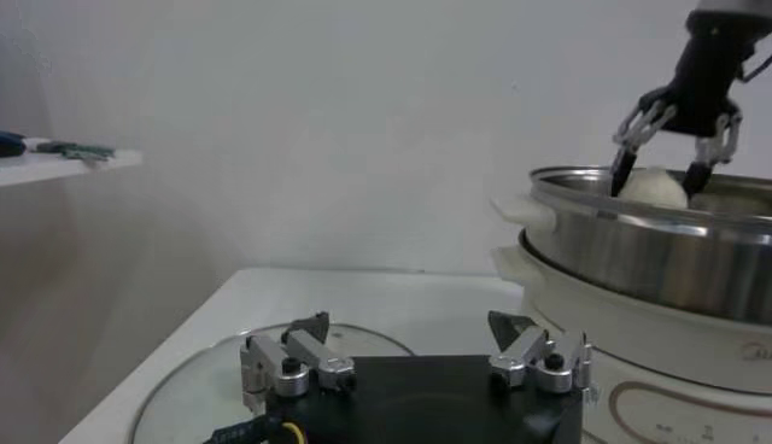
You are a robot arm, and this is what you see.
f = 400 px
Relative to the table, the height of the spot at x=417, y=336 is 0.000 m.
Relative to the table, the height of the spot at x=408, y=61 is 0.357 m.
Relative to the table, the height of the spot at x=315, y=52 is 0.367 m.
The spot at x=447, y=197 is 0.138 m above the table.
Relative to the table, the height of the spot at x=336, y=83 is 0.322 m.
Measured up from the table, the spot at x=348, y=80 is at 0.327 m.
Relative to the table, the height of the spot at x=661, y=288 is 0.163 m.
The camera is 0.278 m above the table.
